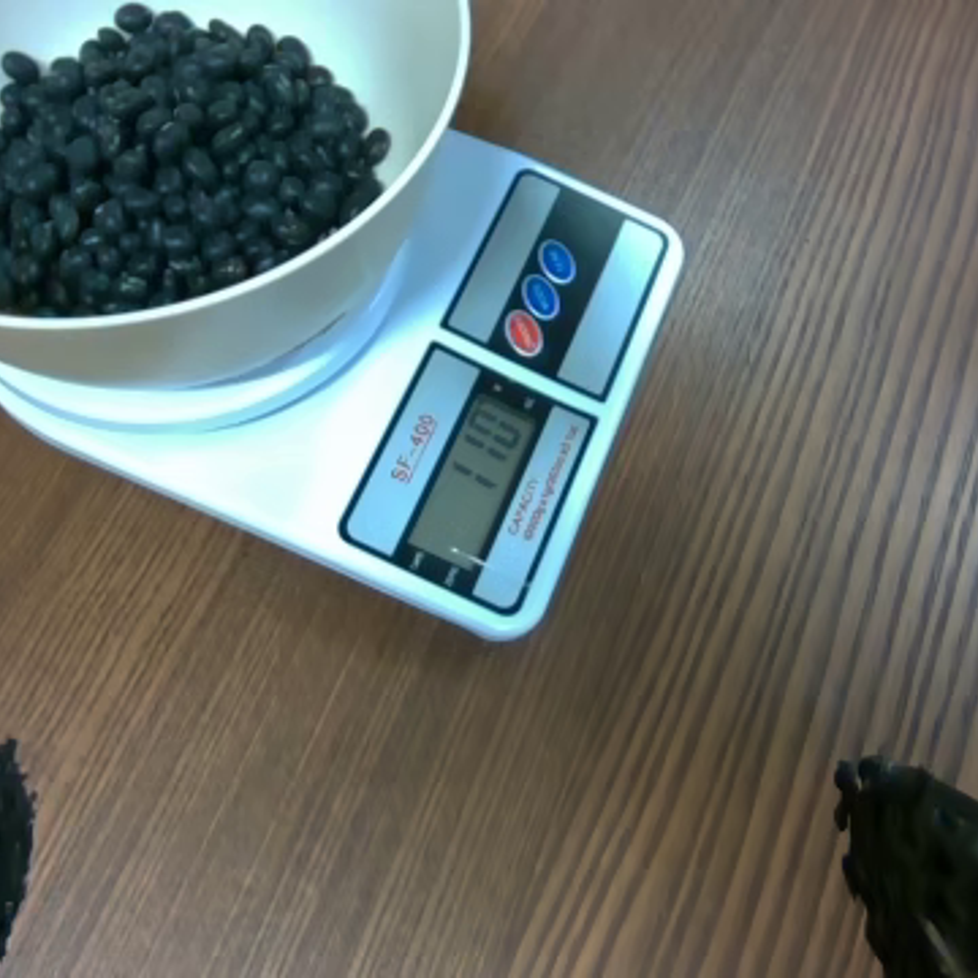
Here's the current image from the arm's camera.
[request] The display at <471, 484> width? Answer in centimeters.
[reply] 2.1 cm
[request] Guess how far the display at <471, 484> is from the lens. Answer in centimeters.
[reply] 25.7 cm
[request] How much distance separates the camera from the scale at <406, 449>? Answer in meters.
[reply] 0.257 m
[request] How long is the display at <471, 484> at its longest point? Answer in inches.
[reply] 2.0 in
